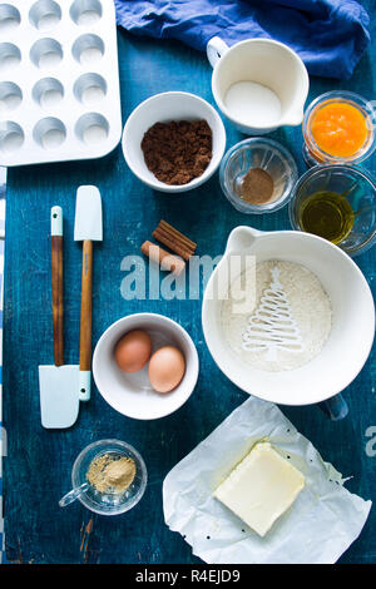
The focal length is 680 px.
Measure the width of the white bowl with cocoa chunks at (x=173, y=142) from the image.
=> about 12.1 cm
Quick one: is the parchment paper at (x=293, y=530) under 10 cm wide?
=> no
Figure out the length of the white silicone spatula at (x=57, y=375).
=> about 26.6 cm
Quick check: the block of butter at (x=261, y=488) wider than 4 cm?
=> yes
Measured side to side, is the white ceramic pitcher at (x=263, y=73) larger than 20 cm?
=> no
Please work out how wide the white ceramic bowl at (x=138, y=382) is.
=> about 12.1 cm
